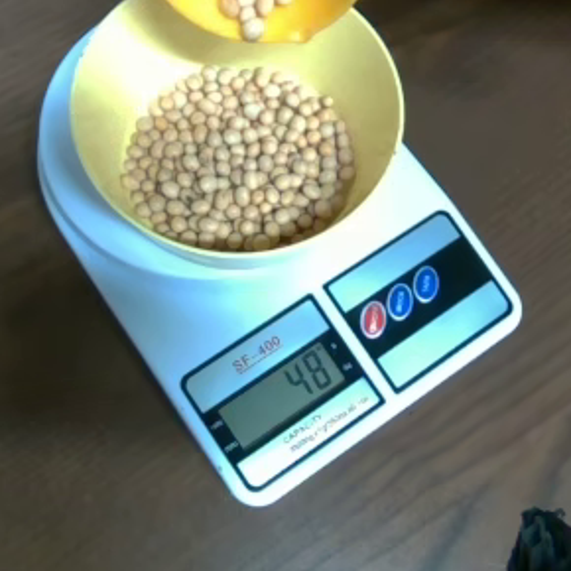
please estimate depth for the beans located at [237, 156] 259 millimeters.
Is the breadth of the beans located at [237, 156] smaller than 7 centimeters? No.
